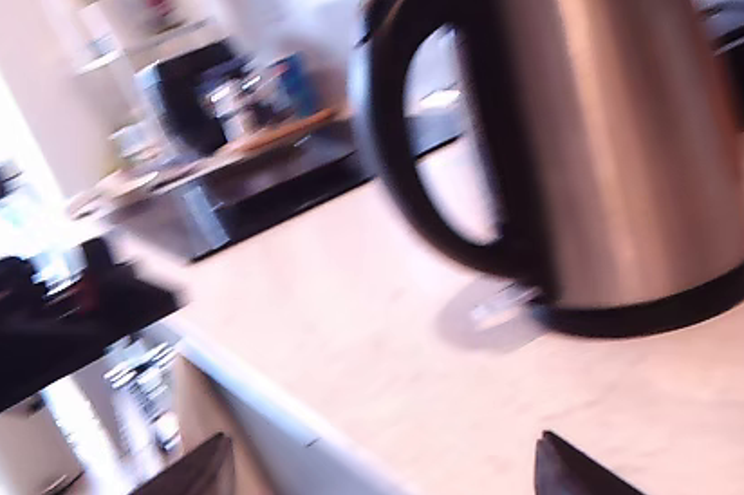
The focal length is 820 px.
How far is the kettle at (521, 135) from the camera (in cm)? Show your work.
True size ≈ 20.4 cm
Endpoints: (387, 187), (723, 59)
Size in the image = √((723 - 387)² + (187 - 59)²) = 360 px
Depth = focal length × true size / size in the image = 820 × 20.4 / 360 = 46.5 cm
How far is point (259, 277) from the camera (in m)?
0.85
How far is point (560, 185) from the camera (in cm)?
46.1
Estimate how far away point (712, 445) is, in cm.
36.6
